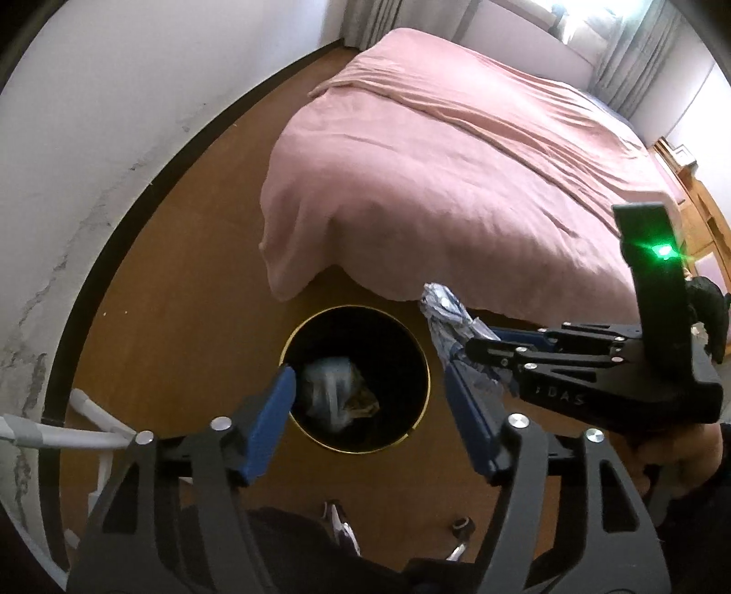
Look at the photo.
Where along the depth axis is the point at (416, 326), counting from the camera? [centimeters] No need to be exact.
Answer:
77
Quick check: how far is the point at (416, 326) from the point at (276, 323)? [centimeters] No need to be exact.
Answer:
38
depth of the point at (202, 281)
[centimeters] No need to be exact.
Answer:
69
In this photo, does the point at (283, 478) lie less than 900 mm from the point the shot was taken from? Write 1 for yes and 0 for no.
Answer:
1
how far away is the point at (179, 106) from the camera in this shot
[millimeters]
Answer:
644
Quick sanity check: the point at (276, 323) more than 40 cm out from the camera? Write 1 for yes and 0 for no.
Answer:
1
